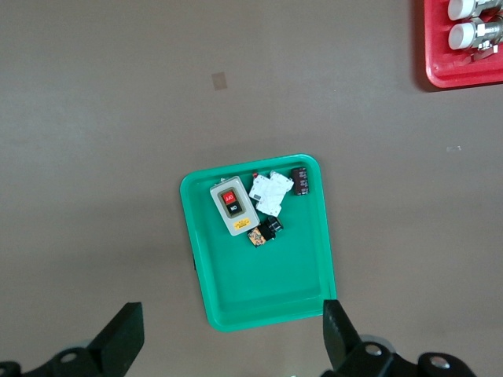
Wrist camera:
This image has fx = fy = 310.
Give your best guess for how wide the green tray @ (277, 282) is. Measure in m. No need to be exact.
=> About 0.27 meters
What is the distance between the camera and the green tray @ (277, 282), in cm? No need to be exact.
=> About 63 centimeters
